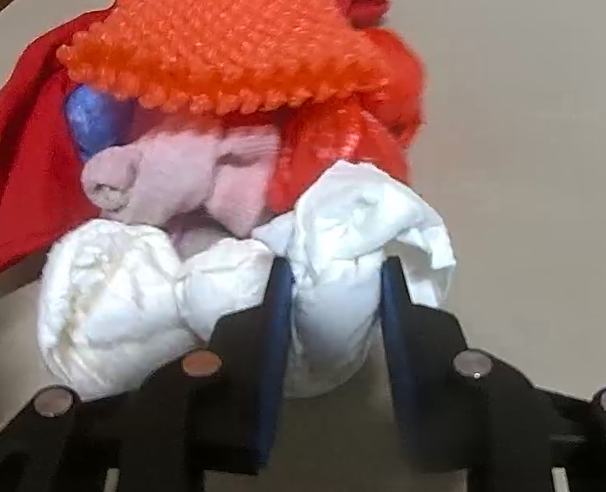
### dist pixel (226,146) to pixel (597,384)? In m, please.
Around 0.145 metres, point to point.

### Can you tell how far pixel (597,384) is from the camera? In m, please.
It's about 0.128 metres away.

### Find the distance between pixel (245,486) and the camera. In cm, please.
Maybe 13.4 centimetres.

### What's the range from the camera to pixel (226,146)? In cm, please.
Somewhere near 16.1 centimetres.

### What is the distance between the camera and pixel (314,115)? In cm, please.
Roughly 16.3 centimetres.

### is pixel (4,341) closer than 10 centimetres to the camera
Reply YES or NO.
NO

